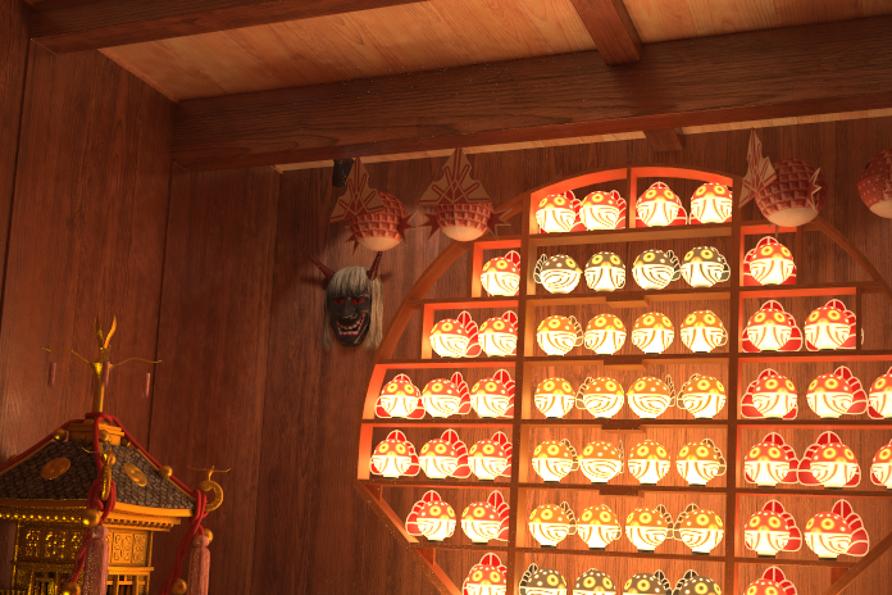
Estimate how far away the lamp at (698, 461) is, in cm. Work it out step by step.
Endpoints: (679, 474), (720, 450)
Physical span ≈ 15.7 cm
Apparent span = √((720 - 679)² + (474 - 450)²) = 48 px
Focal length ≈ 1130 px
Depth = focal length · physical span / apparent span = 1130 · 15.7 / 48 = 369.6 cm
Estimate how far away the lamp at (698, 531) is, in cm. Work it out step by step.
Endpoints: (680, 513), (718, 543)
Physical span ≈ 16.0 cm
Apparent span = √((718 - 680)² + (543 - 513)²) = 48 px
Depth = focal length · physical span / apparent span = 1130 · 16.0 / 48 = 376.7 cm
